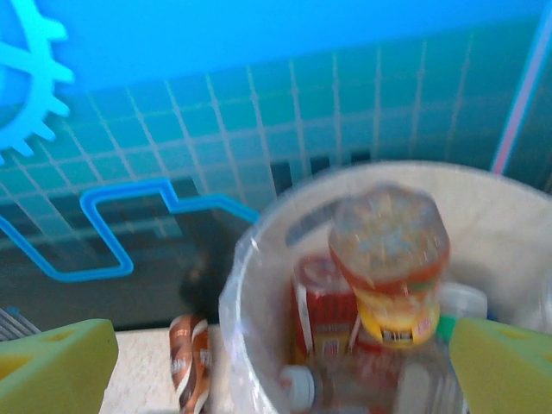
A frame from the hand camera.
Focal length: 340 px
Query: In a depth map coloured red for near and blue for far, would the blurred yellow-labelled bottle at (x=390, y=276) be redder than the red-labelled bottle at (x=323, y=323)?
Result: Yes
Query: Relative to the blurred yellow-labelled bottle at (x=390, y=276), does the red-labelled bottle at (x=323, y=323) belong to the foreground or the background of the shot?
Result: The background
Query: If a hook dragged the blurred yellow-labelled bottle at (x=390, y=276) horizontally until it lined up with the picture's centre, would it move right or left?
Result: Left
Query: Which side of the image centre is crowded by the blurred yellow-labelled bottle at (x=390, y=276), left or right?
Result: Right
